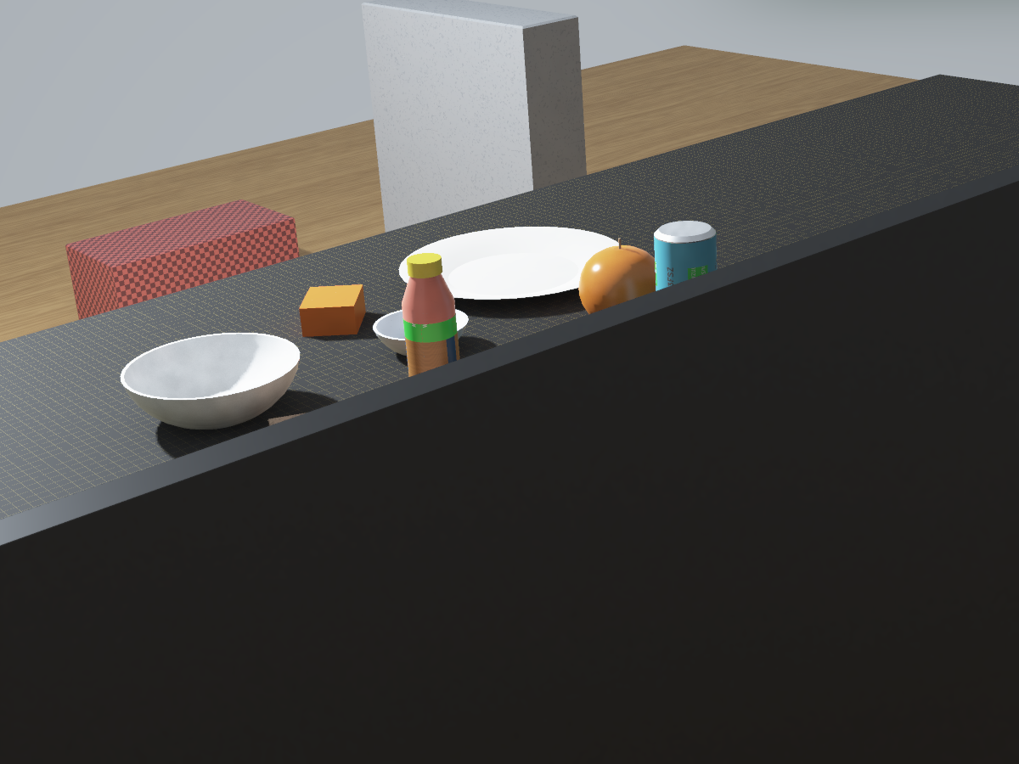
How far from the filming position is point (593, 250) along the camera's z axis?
1.736 metres

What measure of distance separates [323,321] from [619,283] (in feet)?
0.975

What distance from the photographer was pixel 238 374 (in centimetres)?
146.4

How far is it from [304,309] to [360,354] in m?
0.087

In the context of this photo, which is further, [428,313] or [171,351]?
[171,351]

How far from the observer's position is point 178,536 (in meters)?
0.616

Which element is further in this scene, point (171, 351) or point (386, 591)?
point (171, 351)

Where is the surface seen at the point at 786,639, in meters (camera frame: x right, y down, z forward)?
(0.151, 0.140, 0.875)

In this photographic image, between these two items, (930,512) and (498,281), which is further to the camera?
(498,281)

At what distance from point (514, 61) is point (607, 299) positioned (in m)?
1.609

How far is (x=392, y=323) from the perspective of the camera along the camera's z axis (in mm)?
1548

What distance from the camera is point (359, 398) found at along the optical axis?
67.3cm

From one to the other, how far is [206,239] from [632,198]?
2.608 m

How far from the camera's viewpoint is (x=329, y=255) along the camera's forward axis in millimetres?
1826

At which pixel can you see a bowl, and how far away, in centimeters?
[211,377], 146.4 centimeters

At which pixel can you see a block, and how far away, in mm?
[332,311], 1574 mm

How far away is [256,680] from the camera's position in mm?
658

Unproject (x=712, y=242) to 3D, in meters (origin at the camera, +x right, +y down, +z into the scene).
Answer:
(0.173, -0.119, 1.369)

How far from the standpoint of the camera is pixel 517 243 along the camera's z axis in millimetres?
1787
